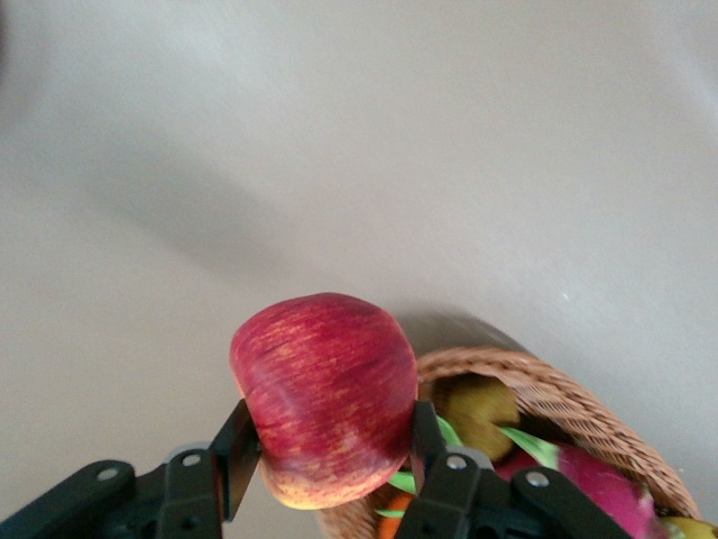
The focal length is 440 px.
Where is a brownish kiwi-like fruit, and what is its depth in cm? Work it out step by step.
Position in the image: (477, 403)
Edges: (456, 431), (507, 387)
Apparent span = sqrt((507 - 456)**2 + (431 - 387)**2) = 67 px
True span ~ 5.3 cm
Distance = focal length * true span / apparent span = 440 * 5.3 / 67 = 34.8 cm
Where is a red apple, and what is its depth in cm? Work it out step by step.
Position in the image: (322, 362)
Edges: (304, 297), (361, 496)
Apparent span = sqrt((361 - 304)**2 + (496 - 297)**2) = 207 px
True span ~ 6.7 cm
Distance = focal length * true span / apparent span = 440 * 6.7 / 207 = 14.2 cm
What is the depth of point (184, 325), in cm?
38.3
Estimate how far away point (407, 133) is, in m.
0.349
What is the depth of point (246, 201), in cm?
36.2
